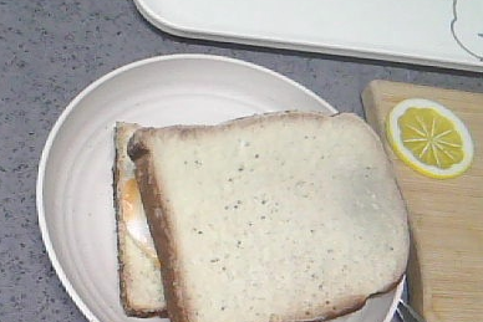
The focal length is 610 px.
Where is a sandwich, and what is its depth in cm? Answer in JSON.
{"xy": [255, 236], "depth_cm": 29.5}
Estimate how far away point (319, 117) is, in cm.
32.6
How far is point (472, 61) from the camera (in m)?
0.45
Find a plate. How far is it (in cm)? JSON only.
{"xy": [81, 185], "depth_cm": 32.7}
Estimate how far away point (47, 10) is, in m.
0.38
